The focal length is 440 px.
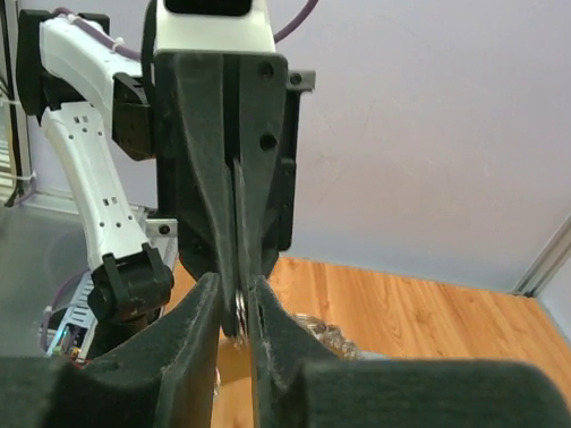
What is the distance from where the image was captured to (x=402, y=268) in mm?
921

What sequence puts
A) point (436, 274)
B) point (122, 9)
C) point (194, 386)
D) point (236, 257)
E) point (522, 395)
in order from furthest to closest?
point (436, 274) → point (122, 9) → point (236, 257) → point (194, 386) → point (522, 395)

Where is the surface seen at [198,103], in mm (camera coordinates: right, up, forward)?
(-38, 48, 192)

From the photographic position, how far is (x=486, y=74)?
28.07 inches

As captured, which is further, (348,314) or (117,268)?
(348,314)

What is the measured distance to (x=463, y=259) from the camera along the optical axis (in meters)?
0.92

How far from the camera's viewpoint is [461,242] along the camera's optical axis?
89.2 centimetres

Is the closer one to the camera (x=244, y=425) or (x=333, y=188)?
(x=244, y=425)

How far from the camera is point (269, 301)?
0.375 feet

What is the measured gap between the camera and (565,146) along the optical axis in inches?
30.97

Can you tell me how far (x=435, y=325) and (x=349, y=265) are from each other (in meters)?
0.21

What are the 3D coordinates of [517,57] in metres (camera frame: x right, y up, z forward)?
(0.351, 0.238, 0.700)

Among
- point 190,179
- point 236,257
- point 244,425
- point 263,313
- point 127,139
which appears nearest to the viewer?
point 263,313

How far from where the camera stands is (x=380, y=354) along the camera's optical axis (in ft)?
2.19

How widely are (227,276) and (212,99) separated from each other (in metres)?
0.08

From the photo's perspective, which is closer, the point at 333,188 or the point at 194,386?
the point at 194,386

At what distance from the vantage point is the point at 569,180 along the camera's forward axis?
82.4 cm

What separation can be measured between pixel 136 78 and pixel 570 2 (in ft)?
2.09

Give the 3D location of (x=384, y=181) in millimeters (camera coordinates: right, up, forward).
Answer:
(177, 57, 810)

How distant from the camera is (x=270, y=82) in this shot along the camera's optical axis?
0.20 m

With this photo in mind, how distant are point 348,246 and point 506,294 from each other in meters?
0.33

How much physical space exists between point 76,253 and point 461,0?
69.0cm

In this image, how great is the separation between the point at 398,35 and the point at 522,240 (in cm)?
48.8
